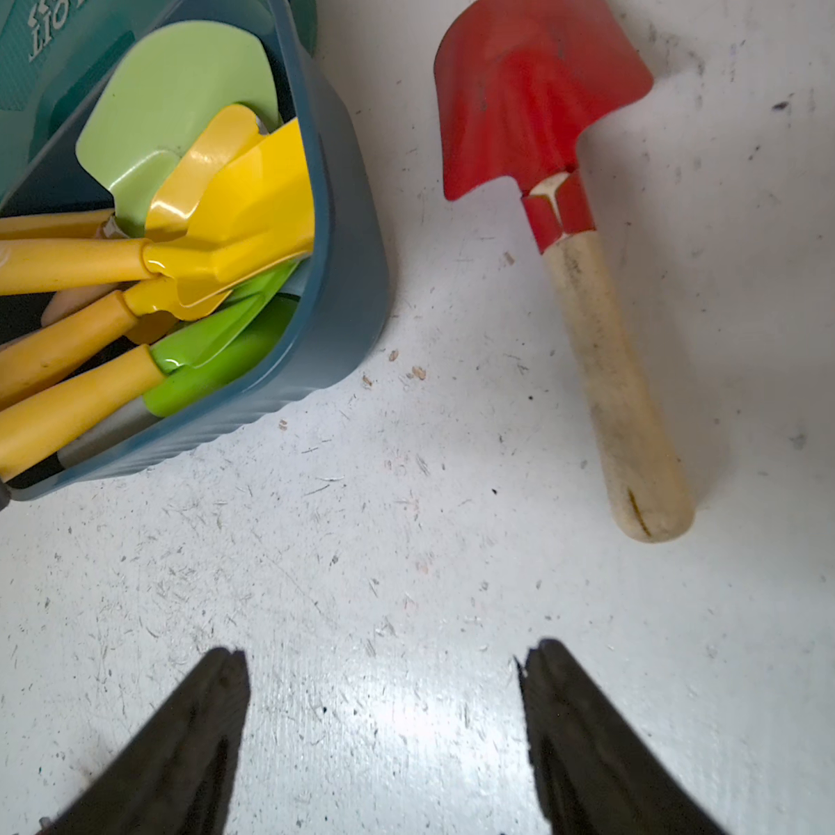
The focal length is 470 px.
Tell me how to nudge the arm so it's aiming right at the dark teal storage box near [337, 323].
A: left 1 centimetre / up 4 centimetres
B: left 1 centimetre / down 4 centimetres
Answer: A: left 1 centimetre / up 4 centimetres
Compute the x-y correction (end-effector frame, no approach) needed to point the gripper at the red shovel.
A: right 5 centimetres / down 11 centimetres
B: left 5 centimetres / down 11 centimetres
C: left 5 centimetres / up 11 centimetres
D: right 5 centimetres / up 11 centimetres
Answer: D: right 5 centimetres / up 11 centimetres
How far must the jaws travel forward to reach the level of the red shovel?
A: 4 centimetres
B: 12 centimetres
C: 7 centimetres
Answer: B: 12 centimetres
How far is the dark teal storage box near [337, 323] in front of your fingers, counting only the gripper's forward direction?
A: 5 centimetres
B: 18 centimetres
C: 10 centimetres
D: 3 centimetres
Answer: C: 10 centimetres
